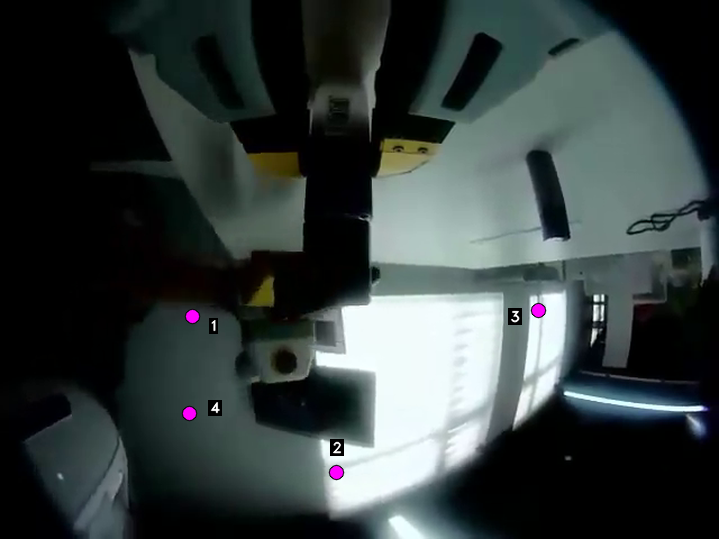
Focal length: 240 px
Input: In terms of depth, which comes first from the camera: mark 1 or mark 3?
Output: Should be mark 1.
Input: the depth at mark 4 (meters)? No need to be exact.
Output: That's 0.92 m.
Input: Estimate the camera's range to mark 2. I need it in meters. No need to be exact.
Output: I'd say 1.27 m.
